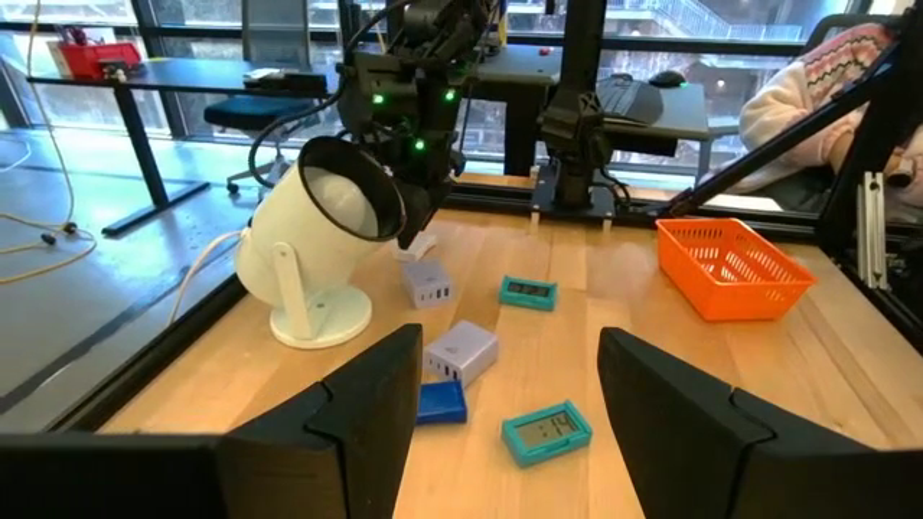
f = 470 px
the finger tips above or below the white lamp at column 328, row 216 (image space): Below
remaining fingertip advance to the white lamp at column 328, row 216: 26.6 cm
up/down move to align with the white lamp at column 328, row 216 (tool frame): Down by 3.6 cm
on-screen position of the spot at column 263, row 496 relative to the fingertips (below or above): Below
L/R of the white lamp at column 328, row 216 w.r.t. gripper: Left
